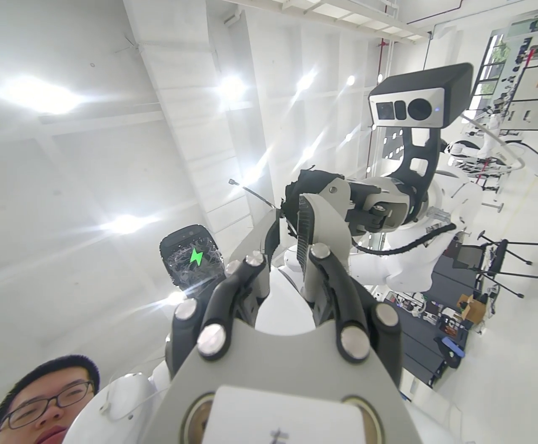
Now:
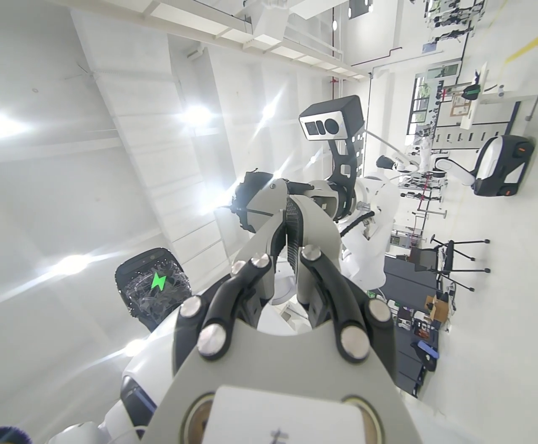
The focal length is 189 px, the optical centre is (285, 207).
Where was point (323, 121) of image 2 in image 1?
[406, 101]
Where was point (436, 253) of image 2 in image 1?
[482, 251]
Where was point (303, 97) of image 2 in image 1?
[344, 65]
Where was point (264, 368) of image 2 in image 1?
on the gripper
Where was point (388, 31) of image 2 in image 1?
out of view
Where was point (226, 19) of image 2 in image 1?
out of view
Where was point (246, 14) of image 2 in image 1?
out of view
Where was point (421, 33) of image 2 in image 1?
out of view
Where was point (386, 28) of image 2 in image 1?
out of view
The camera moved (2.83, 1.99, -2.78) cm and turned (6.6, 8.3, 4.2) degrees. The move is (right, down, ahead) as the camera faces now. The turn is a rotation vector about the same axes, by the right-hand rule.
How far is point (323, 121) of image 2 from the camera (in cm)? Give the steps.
Match in image 1: (406, 101)
Lens distortion: small
Corrected for the turn = (406, 101) rotated by (-6.6, -8.3, -4.2) degrees = (359, 128)
Shift in x = 359 - 323 = 36 px
Pixels from centre = 359 - 285 = 74 px
Depth = (focal length * move right - pixels from centre * move ahead) / shift = (189 * 2.83 - 74 * (-2.78)) / 36 = (534.87 - (-205.72)) / 36 = 740.59 / 36 = 20.6 cm
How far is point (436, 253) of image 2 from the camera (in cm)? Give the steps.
Match in image 1: (482, 251)
Lens distortion: small
Corrected for the turn = (482, 251) rotated by (-6.6, -8.3, -4.2) degrees = (439, 255)
Shift in x = 439 - 436 = 3 px, too small to triangulate
Depth by eye ~ 314.0 cm
